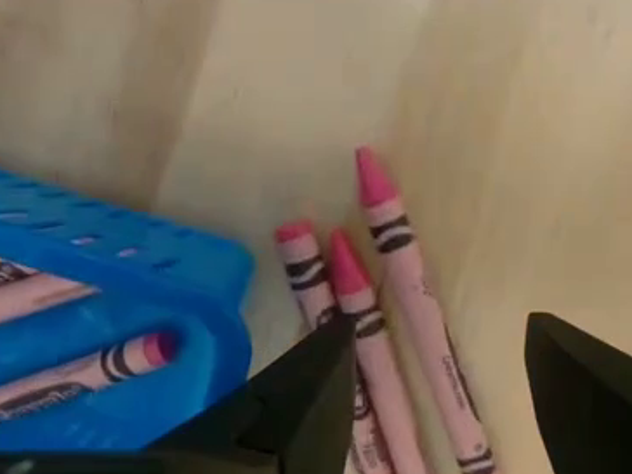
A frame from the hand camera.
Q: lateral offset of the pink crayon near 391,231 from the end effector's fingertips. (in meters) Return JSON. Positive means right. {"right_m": -0.011}
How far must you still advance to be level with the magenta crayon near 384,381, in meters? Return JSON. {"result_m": 0.014}
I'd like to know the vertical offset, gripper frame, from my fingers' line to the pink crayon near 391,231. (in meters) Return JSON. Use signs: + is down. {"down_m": -0.012}
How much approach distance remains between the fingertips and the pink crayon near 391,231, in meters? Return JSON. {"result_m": 0.023}
